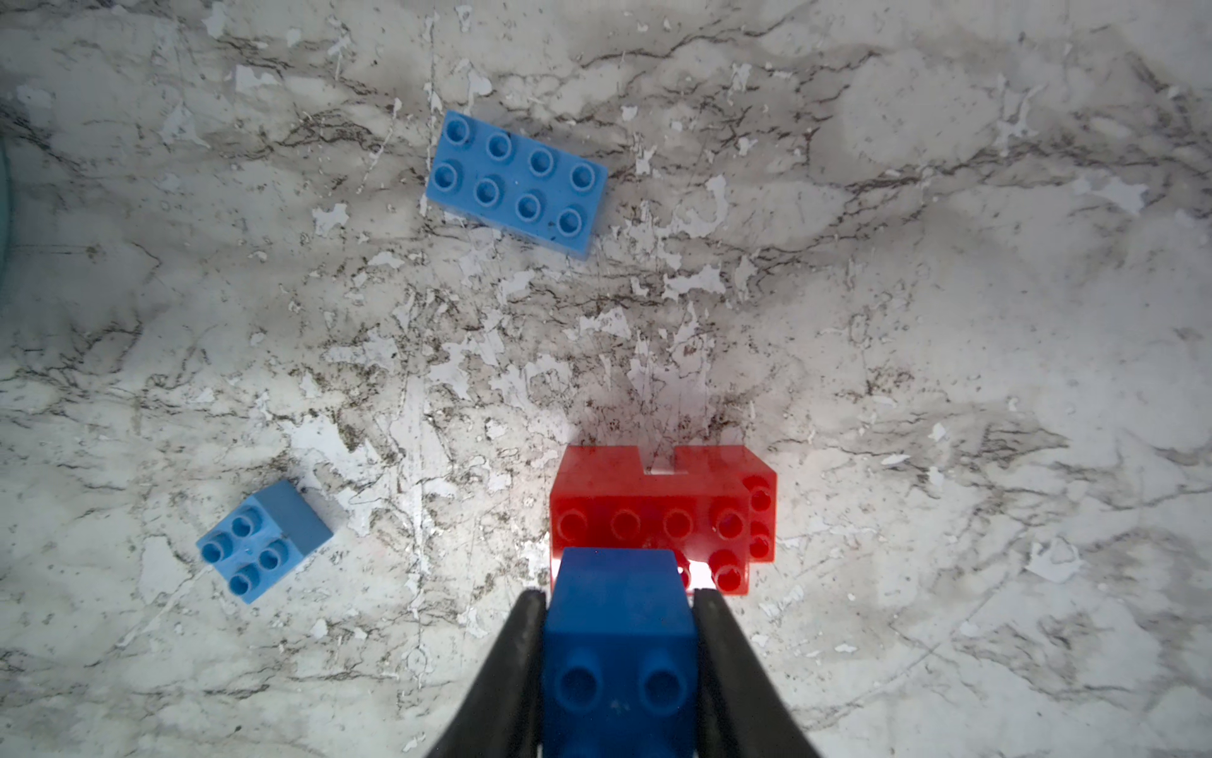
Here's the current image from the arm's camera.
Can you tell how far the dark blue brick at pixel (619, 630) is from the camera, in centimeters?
7.7 centimeters or so.
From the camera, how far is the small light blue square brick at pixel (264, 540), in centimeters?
That's 17.2 centimeters.
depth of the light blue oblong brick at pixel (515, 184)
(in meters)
Looks like 0.161 meters.
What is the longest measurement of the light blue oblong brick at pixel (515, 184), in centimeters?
I'd guess 6.4 centimeters.
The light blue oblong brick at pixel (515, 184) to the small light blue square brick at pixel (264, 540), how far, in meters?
Close to 0.167 meters.
